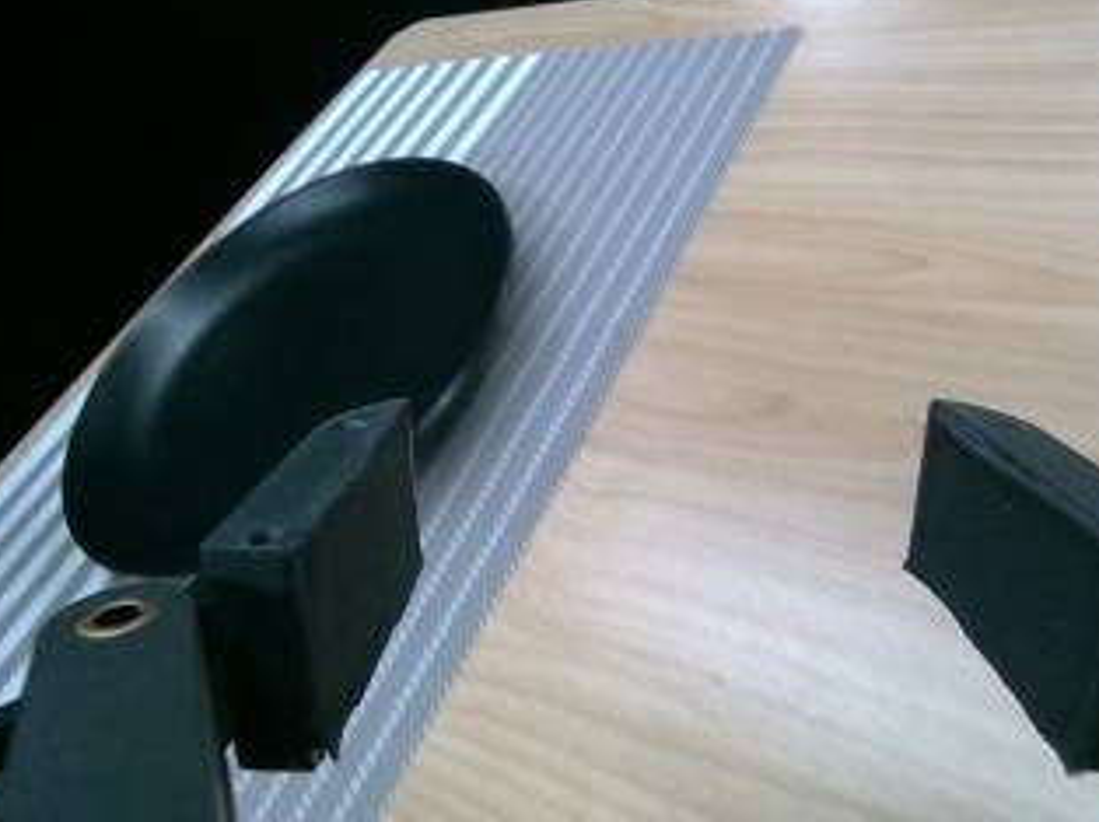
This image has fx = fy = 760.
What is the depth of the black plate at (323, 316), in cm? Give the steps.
Real span: about 20.6 cm
Opposite edges: (63, 478), (510, 238)
Apparent span = sqrt((510 - 63)^2 + (478 - 238)^2) = 507 px
Depth = focal length * real span / apparent span = 760 * 20.6 / 507 = 30.9 cm
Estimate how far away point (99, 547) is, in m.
0.272
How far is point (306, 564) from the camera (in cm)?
6.7
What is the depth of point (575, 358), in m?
0.275
